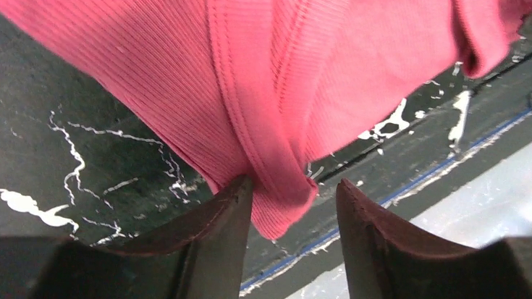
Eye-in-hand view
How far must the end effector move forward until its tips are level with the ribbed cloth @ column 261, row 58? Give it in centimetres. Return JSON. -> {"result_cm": 0.9}
